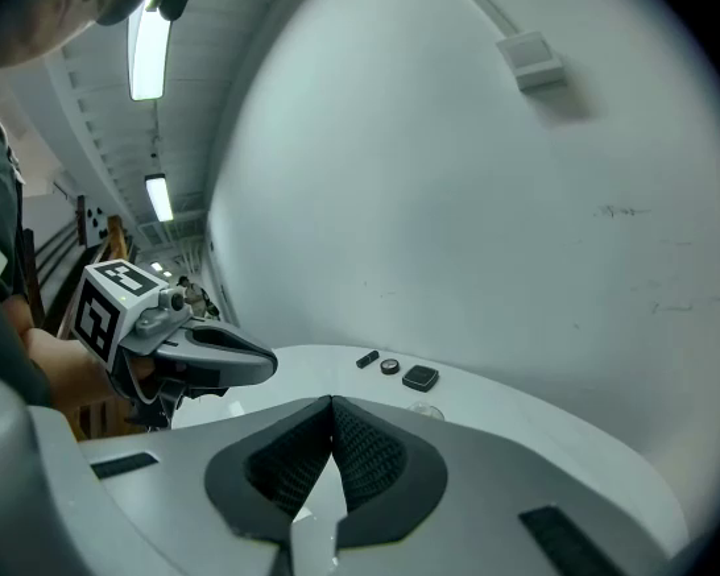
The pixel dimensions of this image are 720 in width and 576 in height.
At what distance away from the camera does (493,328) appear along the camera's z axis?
0.38 meters

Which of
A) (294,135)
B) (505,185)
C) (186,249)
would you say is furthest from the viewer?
(186,249)

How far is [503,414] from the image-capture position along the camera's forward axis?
0.938ft

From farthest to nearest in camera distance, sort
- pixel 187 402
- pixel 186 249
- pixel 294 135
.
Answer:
pixel 186 249
pixel 294 135
pixel 187 402

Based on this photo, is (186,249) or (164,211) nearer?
(164,211)

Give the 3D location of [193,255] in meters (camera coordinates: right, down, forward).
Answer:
(-3.285, -0.722, 3.161)

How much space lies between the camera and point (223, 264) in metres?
2.18

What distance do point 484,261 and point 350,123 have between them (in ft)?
1.61

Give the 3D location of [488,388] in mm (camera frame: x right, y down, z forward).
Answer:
(278, 205, 361)

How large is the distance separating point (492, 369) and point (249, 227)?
140.9cm

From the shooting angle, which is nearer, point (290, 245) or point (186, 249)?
point (290, 245)

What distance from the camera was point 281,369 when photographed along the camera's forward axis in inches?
23.77

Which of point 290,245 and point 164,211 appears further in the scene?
point 164,211

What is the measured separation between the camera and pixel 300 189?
27.59 inches

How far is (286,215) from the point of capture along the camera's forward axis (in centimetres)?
81.4

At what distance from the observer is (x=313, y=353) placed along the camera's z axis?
2.253 feet

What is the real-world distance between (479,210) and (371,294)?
359 mm

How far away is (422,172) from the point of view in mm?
397

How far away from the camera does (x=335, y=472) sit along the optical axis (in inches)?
9.42

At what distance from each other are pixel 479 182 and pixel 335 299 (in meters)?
0.56

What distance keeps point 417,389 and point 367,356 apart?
18.8 cm

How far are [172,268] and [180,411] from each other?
4.25 m

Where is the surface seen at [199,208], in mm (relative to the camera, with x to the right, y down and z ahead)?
(-2417, -1279, 2406)
